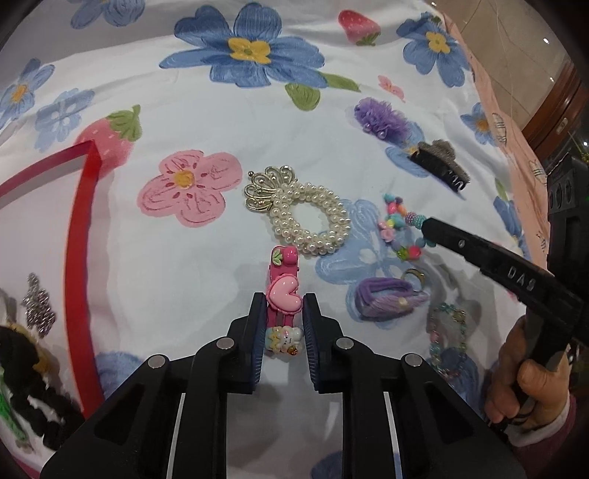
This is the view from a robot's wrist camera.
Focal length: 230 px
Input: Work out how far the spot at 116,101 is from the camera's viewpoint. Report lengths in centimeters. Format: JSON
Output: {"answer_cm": 17.4}
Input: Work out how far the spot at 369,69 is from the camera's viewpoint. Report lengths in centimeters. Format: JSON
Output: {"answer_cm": 38.4}
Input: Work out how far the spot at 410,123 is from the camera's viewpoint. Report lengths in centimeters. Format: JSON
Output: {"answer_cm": 31.7}
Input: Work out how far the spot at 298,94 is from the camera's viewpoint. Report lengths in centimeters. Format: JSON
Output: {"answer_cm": 24.9}
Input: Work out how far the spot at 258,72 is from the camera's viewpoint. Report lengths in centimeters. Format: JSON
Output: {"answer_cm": 26.1}
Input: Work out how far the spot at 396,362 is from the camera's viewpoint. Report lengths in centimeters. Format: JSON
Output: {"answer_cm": 7.0}
